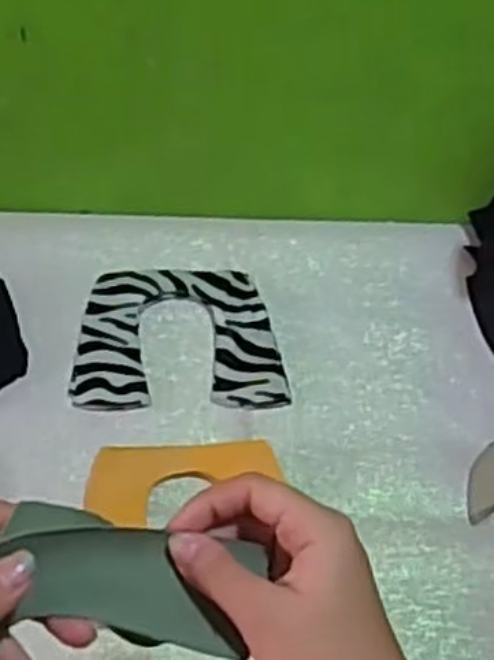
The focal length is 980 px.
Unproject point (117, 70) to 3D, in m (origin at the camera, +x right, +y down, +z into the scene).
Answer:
(-0.094, -0.185, 0.712)

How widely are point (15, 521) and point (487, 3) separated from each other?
0.497 meters

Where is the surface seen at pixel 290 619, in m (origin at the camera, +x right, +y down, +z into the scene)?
(0.017, 0.112, 0.371)

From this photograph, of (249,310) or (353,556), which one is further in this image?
(249,310)

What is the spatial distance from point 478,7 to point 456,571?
38.3 cm

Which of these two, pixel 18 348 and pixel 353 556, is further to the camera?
pixel 18 348

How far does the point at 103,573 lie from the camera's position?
38.6cm

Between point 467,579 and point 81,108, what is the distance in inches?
17.22

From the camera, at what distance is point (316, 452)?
700 millimetres

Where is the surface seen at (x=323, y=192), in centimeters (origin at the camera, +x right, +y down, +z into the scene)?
(6.3, -11.3, 82.6)

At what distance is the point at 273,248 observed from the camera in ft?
2.664

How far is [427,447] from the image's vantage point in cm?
71.9

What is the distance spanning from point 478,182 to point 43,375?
38.4 centimetres

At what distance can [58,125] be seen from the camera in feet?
2.453

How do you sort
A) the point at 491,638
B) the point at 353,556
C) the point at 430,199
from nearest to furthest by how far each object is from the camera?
the point at 353,556 < the point at 491,638 < the point at 430,199

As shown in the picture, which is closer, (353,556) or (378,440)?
(353,556)

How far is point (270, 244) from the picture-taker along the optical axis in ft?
2.675

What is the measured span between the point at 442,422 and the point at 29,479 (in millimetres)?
306

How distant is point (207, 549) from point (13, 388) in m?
0.360

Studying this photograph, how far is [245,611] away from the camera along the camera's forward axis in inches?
14.69

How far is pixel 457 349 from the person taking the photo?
776 millimetres

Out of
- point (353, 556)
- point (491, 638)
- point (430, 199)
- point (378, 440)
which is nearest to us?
point (353, 556)

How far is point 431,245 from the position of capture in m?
0.841
